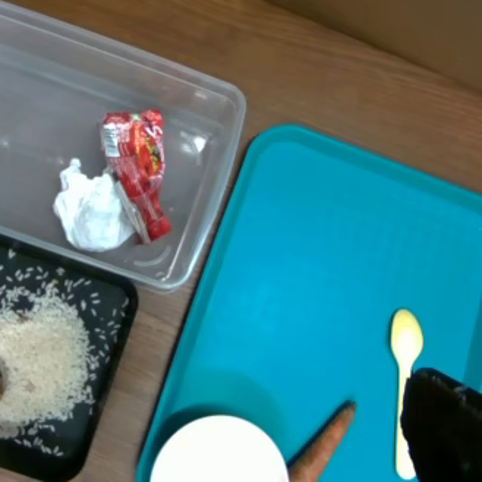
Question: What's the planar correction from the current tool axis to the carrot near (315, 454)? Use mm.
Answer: Right by 128 millimetres, then down by 323 millimetres.

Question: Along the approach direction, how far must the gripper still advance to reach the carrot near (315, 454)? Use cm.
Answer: Roughly 23.1 centimetres.

